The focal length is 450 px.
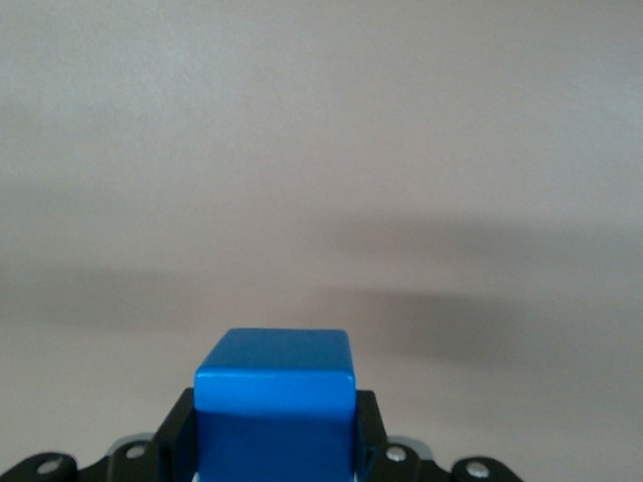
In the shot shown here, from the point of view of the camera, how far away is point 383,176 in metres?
0.345

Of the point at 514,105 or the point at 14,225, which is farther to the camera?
the point at 14,225

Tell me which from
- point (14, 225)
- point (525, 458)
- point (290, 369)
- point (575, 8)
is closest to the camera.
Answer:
point (290, 369)

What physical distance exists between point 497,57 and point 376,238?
0.157 m

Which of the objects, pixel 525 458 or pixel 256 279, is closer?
pixel 256 279

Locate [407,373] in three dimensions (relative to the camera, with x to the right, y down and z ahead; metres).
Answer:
(0.073, 0.113, 0.378)

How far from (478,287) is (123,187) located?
0.295 meters

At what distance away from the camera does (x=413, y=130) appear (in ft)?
1.106

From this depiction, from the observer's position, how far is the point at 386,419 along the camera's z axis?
0.388 meters

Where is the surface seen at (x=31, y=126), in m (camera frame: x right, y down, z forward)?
(-0.229, -0.090, 0.347)

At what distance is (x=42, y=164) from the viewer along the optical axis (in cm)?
35.3

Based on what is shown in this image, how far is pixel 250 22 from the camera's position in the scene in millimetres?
326

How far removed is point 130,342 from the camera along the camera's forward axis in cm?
38.3

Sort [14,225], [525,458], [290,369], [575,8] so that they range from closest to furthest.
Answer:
1. [290,369]
2. [575,8]
3. [14,225]
4. [525,458]

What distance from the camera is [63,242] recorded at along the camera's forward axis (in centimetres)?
36.6

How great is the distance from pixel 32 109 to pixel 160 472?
34.1 centimetres

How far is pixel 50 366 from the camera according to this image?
1.281ft

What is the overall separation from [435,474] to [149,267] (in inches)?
12.20

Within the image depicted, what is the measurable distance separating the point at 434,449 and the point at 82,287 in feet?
1.104

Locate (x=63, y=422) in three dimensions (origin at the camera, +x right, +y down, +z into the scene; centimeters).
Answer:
(-23.9, 16.8, 40.2)

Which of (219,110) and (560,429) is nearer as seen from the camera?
(219,110)

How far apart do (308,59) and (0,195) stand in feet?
0.896

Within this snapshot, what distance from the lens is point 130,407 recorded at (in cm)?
39.6
